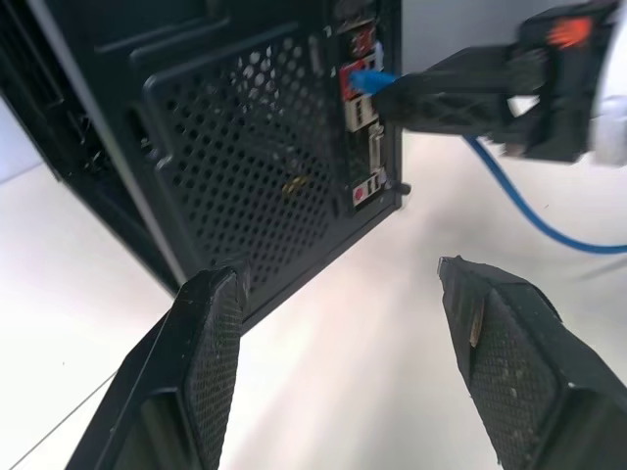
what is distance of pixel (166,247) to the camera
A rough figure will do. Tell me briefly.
Pixel (166,247) sits 0.19 m from the camera.
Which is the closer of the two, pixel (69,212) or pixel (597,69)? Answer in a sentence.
When pixel (69,212) and pixel (597,69) are compared by distance to the camera, the closer is pixel (597,69).
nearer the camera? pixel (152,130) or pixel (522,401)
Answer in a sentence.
Of pixel (152,130) and pixel (522,401), the lower depth value goes to pixel (522,401).
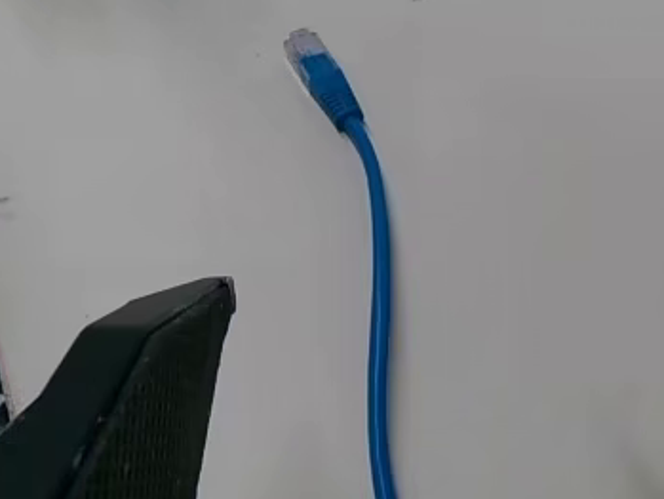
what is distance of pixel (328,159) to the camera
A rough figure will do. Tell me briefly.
Pixel (328,159) sits 0.23 m from the camera.
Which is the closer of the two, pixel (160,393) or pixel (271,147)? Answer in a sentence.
When pixel (160,393) and pixel (271,147) are compared by distance to the camera, the closer is pixel (160,393).
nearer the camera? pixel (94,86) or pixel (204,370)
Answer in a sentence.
Of pixel (94,86) and pixel (204,370), the lower depth value goes to pixel (204,370).
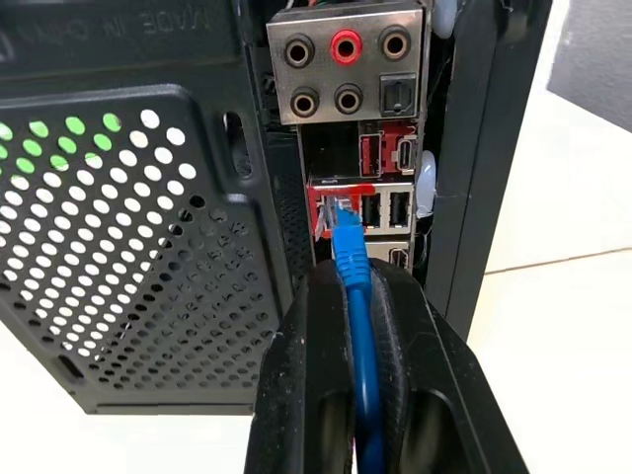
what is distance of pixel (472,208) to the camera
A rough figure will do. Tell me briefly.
Pixel (472,208) sits 0.12 m from the camera.
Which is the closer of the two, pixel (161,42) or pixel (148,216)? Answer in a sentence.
When pixel (161,42) and pixel (148,216) are compared by distance to the camera, the closer is pixel (161,42).
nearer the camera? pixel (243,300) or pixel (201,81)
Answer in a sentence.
Of pixel (243,300) and pixel (201,81), the lower depth value goes to pixel (201,81).
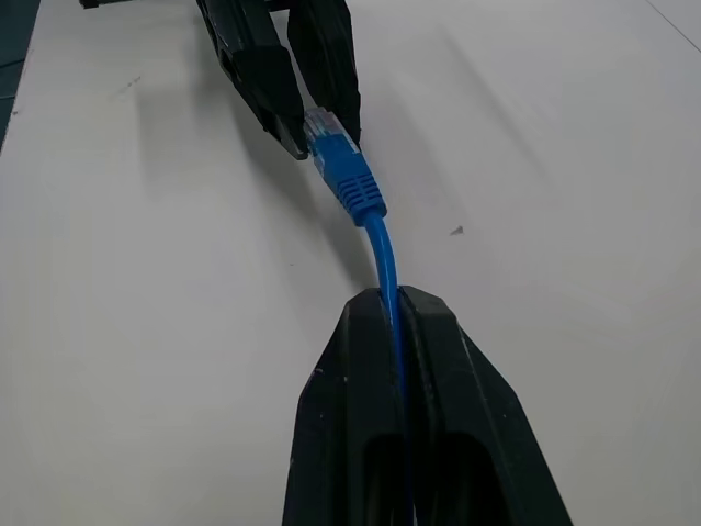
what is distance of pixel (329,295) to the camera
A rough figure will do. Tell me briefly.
Pixel (329,295) sits 0.15 m from the camera.
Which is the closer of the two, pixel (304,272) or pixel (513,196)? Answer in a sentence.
When pixel (304,272) and pixel (513,196) are compared by distance to the camera, the closer is pixel (304,272).
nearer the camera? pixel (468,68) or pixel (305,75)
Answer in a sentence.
Of pixel (468,68) and pixel (305,75), the lower depth value goes to pixel (305,75).
